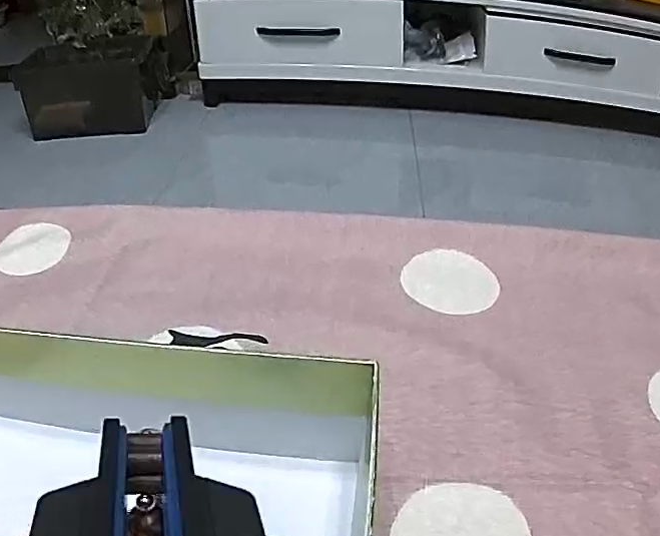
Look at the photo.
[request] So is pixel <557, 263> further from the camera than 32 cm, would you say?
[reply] Yes
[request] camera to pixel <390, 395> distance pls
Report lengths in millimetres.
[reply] 349 mm
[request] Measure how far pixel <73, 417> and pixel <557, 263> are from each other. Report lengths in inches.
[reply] 14.2 in
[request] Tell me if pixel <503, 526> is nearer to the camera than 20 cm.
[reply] No
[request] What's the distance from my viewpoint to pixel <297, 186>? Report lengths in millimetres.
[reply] 1445 mm
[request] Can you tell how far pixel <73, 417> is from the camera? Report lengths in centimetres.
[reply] 30.1 cm
